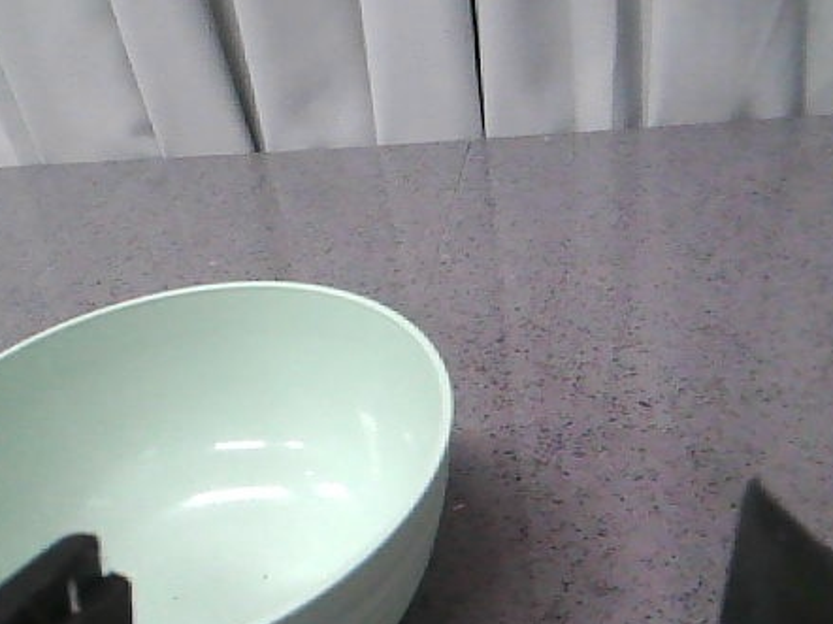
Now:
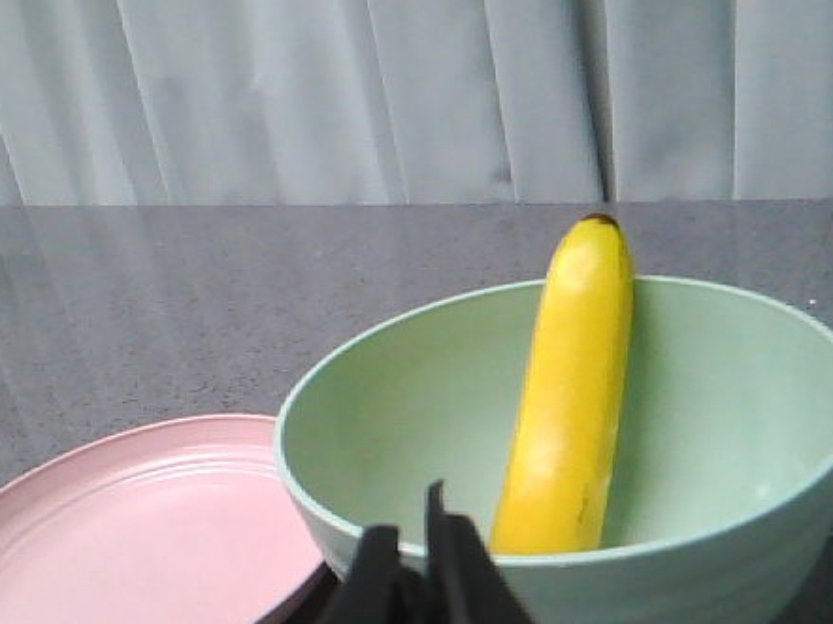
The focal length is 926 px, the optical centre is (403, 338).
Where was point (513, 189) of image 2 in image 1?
[157, 142]
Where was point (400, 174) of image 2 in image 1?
[27, 131]
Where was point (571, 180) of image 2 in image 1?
[218, 130]
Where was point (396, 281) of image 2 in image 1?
[32, 264]
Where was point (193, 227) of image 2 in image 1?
out of view
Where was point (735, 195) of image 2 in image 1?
[378, 139]
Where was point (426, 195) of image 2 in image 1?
[63, 153]
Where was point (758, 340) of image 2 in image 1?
[370, 342]
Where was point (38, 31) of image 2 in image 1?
out of view
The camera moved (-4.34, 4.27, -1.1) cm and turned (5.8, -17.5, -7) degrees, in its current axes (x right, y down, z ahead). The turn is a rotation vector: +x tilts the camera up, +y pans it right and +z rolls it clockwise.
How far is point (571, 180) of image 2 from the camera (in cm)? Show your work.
Same point in image 1: (218, 130)
Lens distortion: small
Corrected for the turn = (218, 130) rotated by (-5.8, 17.5, 7) degrees = (524, 225)
Disparity in x = 524 - 571 = -47 px
Pixels from centre = 524 - 403 = 121 px
Depth = (focal length × move right - pixels from centre × move ahead) / disparity = (926 × (-4.34) - 121 × (-1.1)) / (-47) = (-4018.84 - (-133.1)) / (-47) = -3885.74 / (-47) = 82.7 cm
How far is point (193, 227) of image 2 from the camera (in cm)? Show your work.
Same point in image 1: out of view, so can't triangulate
Estimated depth ≈ 98.1 cm
